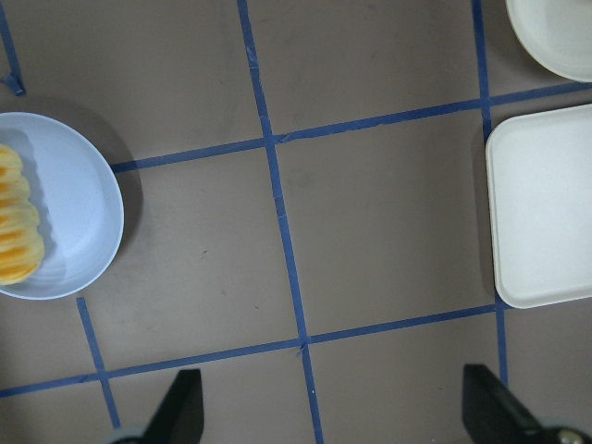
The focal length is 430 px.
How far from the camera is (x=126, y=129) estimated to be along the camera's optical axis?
0.46 m

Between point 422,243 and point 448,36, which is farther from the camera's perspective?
point 422,243

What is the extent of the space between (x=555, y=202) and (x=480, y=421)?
43.6 cm

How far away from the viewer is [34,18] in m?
0.43

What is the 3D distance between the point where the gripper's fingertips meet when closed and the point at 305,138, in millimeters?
341

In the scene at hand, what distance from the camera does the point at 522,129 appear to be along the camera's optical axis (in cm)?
47.1

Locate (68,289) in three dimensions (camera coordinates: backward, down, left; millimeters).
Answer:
(-469, 78, 256)

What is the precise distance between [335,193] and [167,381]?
1.001 feet

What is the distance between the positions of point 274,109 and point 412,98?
0.490 feet

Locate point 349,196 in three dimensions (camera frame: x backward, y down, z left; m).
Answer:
(-0.482, -0.025, -0.054)

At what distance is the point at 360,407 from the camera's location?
1.762ft

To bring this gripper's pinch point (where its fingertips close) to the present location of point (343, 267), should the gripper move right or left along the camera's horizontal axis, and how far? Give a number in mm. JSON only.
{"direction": "right", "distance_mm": 38}

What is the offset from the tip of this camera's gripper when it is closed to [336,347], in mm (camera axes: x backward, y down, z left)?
(-359, 96, -31)

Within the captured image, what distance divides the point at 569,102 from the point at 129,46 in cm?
47.6

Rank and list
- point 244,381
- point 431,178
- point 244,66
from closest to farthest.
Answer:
point 244,66
point 431,178
point 244,381

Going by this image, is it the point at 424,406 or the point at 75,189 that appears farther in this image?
the point at 424,406

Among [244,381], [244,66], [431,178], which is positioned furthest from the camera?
[244,381]

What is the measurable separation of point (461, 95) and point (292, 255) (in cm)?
25.6

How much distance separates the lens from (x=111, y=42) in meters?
0.44

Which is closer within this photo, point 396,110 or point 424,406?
point 396,110

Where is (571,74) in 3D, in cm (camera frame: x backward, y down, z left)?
(-44.2, -15.0, -28.0)

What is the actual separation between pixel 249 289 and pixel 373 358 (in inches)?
6.89

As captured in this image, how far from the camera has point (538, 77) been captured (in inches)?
18.16

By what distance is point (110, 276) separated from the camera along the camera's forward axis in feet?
1.61

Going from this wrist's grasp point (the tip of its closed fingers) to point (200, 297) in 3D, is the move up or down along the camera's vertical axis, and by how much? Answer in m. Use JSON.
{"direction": "down", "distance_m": 0.032}

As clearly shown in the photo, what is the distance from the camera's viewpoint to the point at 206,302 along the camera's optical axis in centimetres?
50.1

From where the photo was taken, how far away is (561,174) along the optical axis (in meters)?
0.48
